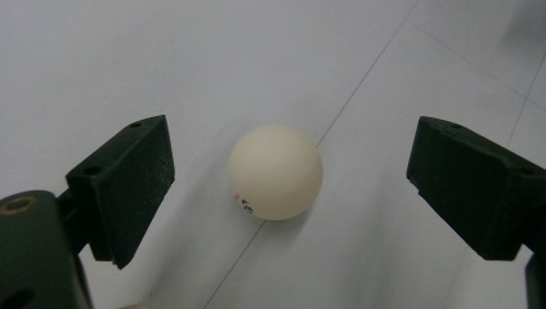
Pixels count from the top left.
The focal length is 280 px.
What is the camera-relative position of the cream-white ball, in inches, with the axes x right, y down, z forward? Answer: (0.0, 0.2, 4.0)
